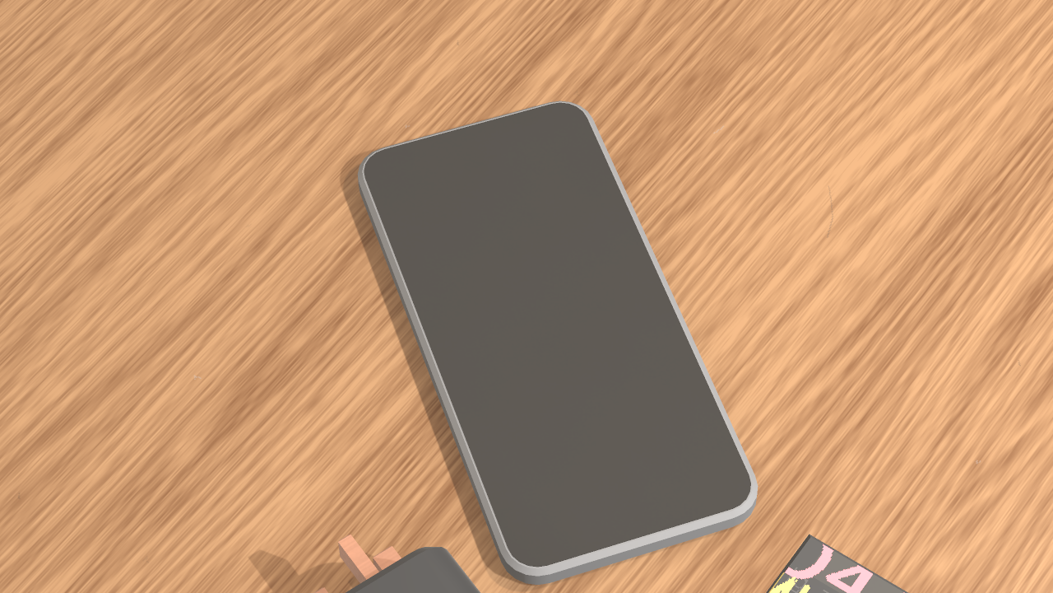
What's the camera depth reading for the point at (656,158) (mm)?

The picture puts the point at (656,158) at a depth of 804mm.

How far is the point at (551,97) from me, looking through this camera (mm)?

The point at (551,97) is at a depth of 818mm.

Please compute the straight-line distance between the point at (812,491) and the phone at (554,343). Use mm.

Measured in 3D, the distance from the point at (812,491) to the phone at (554,343) is 85mm.

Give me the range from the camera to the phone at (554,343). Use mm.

The z-distance from the camera to the phone at (554,343) is 756mm.

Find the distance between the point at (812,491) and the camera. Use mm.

Relative to the camera, the point at (812,491) sits at a depth of 737mm.

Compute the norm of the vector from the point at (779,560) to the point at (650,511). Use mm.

From the point at (779,560) to the point at (650,511) it is 38mm.

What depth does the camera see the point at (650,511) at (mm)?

Along the camera's viewing axis, the point at (650,511) is 724mm out.

